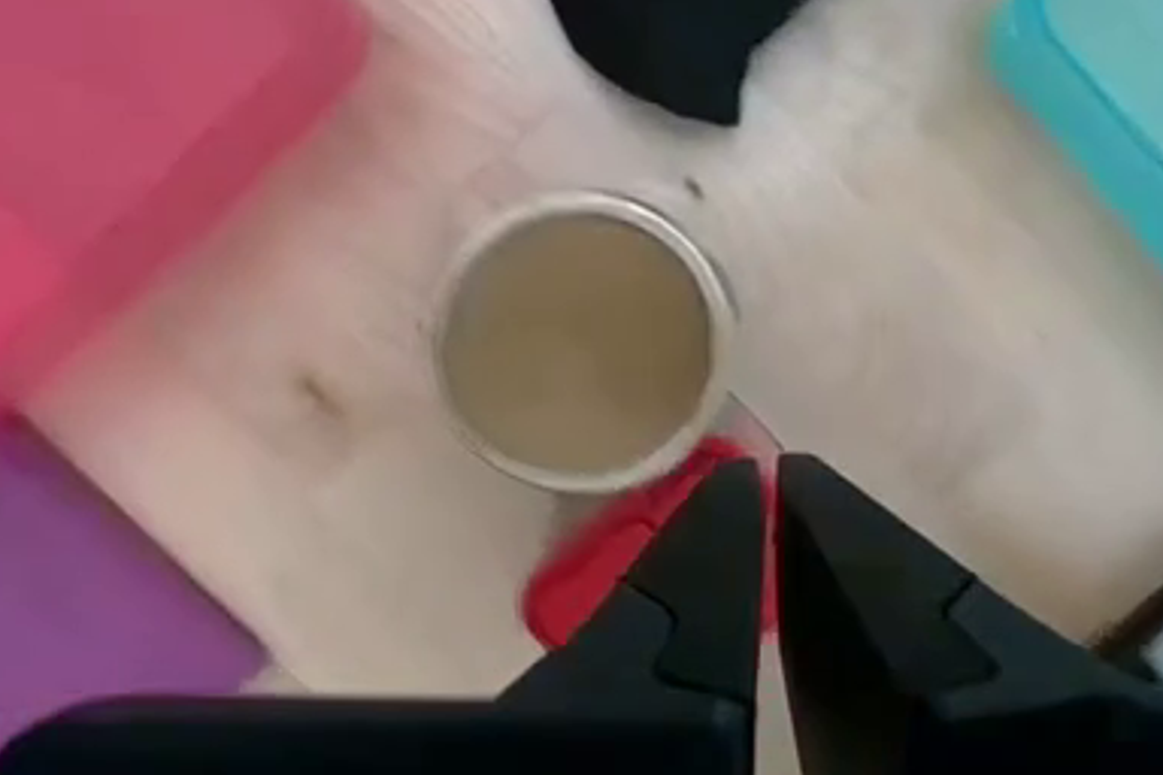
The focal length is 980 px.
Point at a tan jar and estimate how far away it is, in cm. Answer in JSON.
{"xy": [583, 343], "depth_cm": 18.6}
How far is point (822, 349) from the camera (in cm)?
29.8
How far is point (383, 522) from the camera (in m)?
0.305
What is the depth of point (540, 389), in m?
0.187
